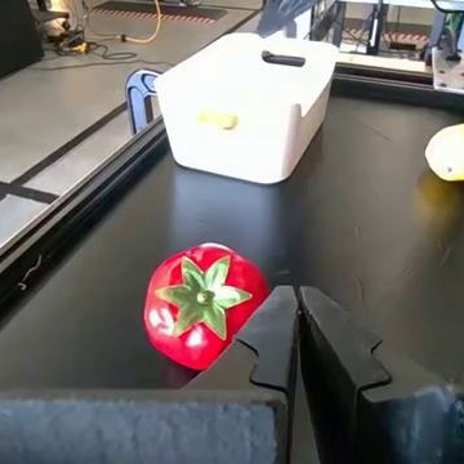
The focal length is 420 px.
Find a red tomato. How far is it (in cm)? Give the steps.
Location: (209, 290)
Edge pixels: (158, 350), (235, 253)
Apparent size = sqrt((235 - 158)^2 + (350 - 253)^2) = 124 px
Actual size ≈ 6.6 cm
Distance from the camera = focal length * actual size / apparent size = 420 * 6.6 / 124 = 22.4 cm
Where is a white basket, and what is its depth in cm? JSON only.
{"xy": [242, 103], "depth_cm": 35.4}
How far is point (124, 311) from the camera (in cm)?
28.2
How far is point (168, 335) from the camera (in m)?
0.215
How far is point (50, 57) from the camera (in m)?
3.350
